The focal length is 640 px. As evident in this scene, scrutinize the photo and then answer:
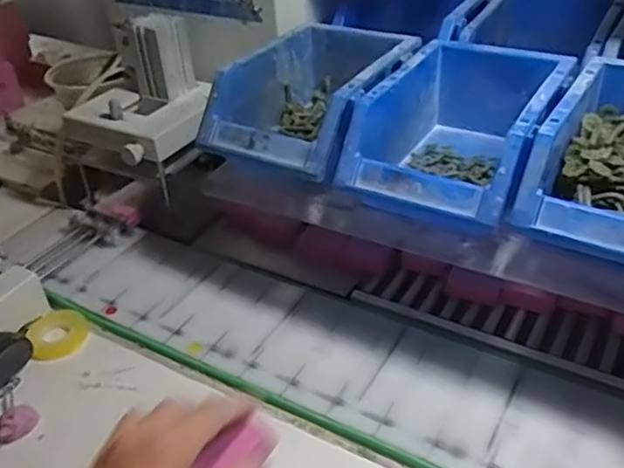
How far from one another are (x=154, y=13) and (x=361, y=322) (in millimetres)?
383

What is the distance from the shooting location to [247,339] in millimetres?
523

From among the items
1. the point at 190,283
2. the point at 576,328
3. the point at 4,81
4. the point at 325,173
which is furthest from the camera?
the point at 4,81

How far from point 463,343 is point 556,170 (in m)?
0.155

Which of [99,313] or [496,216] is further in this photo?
[99,313]

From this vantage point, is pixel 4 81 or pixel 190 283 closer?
pixel 190 283

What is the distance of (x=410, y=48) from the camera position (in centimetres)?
55.1

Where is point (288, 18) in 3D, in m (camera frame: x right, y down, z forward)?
(-0.023, -0.212, 0.634)

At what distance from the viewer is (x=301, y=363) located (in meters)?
0.501

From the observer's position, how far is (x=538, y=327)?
52.9 cm

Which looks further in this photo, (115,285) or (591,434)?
(115,285)

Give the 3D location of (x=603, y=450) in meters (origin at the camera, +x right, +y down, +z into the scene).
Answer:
(0.192, 0.143, 0.425)

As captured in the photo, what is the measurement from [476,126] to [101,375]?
0.381 meters

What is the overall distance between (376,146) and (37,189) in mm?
463

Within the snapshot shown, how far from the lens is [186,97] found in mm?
670

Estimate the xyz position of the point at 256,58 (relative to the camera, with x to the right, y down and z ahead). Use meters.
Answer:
(-0.048, -0.150, 0.550)

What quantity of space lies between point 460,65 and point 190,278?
30.7 centimetres

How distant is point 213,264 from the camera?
0.615 m

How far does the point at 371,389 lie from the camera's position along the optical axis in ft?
1.562

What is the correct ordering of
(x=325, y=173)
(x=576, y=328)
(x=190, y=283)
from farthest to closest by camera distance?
(x=190, y=283)
(x=576, y=328)
(x=325, y=173)

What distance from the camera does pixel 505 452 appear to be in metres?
0.427

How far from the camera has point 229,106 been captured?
0.545 metres

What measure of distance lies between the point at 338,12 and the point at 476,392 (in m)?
0.388
